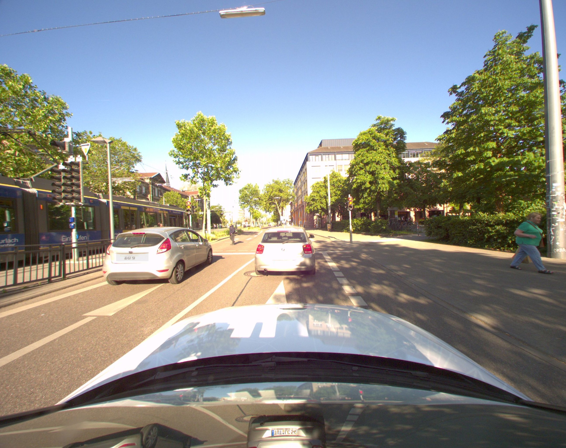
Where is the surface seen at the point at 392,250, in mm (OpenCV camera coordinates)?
(5252, 1346, 10543)

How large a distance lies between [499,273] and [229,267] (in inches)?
303

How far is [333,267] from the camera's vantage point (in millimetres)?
7009

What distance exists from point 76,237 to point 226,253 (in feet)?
22.7

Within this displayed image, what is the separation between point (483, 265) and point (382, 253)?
11.9ft

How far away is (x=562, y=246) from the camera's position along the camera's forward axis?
23.8 ft

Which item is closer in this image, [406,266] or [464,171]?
[406,266]

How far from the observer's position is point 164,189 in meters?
75.8

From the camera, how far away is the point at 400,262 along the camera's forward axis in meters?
7.51

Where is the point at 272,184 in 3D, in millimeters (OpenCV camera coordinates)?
(-5335, -13827, 77730)

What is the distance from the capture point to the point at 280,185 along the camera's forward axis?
252 ft

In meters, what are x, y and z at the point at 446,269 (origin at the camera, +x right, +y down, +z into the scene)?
(4.61, 1.34, 6.14)

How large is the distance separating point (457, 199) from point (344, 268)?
945 inches

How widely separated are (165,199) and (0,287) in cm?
6870

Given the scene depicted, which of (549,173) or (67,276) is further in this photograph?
(549,173)

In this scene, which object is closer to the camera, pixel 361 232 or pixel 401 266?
pixel 401 266

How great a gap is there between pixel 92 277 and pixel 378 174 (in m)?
20.7

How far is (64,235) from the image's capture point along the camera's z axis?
9.41 m

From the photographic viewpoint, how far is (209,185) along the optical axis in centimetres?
2076

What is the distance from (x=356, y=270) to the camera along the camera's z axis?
6.64 metres

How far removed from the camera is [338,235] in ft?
72.8

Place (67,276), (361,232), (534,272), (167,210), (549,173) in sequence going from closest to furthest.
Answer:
(534,272) < (67,276) < (549,173) < (167,210) < (361,232)

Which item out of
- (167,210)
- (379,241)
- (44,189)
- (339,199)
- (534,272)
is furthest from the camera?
(339,199)
